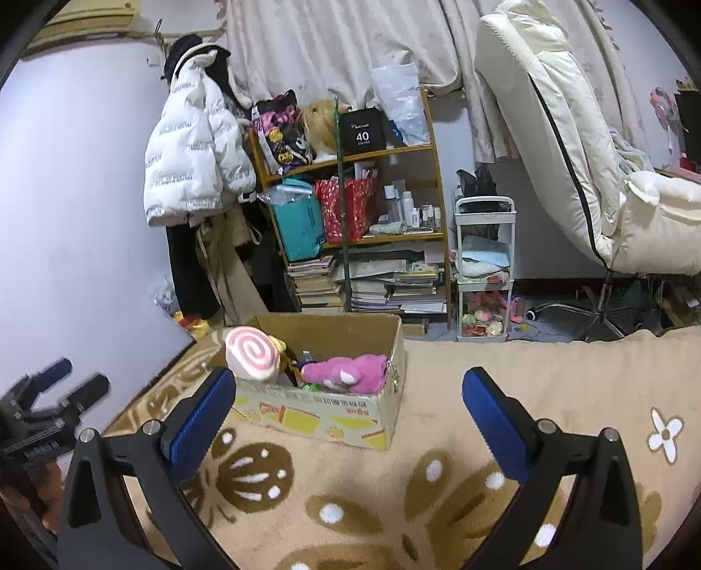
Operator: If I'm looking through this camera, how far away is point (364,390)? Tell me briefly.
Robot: Close to 269 millimetres.
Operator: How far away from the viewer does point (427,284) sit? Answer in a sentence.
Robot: It's roughly 1058 millimetres from the lens.
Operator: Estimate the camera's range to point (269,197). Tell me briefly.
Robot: Looks like 972 millimetres.
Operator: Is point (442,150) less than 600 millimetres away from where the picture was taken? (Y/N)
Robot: N
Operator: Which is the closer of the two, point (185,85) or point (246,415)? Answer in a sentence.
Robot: Point (246,415) sits closer.
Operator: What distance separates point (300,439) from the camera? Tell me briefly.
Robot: Somewhere near 324 millimetres.
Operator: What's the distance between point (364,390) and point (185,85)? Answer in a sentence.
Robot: That's roughly 1182 millimetres.
